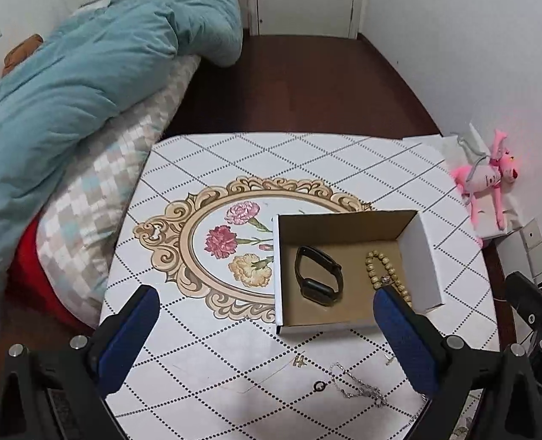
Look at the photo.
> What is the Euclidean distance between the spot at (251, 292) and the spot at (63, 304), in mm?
About 331 millimeters, straight-line.
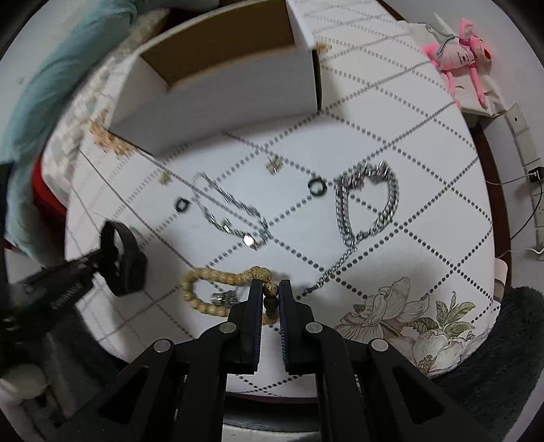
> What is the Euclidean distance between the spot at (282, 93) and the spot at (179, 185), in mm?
About 132 millimeters, straight-line.
